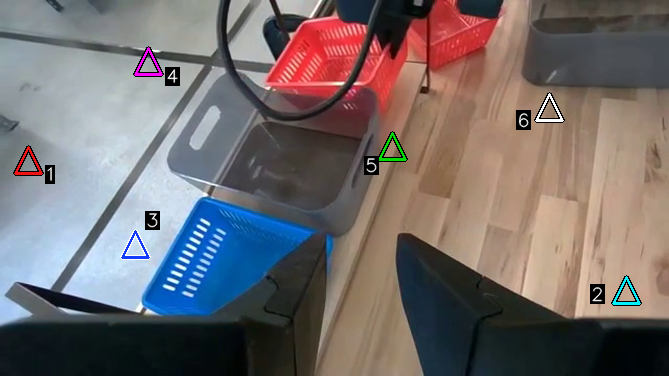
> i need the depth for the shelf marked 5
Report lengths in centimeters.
~38.2 cm
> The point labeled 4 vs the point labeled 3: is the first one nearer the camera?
No
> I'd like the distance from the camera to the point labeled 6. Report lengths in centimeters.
~40.4 cm
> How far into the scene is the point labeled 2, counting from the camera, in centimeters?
~30.3 cm
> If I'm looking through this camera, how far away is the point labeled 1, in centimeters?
~205.9 cm
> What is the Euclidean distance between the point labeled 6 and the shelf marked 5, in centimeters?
~20.1 cm
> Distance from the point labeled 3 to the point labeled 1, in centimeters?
~115.7 cm
